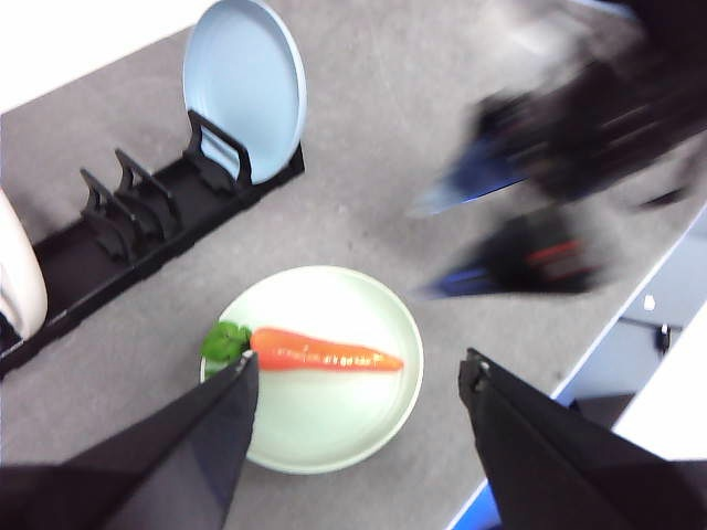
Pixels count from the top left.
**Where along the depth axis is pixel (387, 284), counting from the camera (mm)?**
536 millimetres

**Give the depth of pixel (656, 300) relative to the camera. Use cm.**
143.3 centimetres

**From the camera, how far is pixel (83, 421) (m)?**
0.452 metres

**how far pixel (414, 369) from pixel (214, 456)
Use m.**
0.371 metres

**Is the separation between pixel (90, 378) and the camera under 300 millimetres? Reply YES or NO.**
NO

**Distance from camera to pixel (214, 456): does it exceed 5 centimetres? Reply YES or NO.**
YES

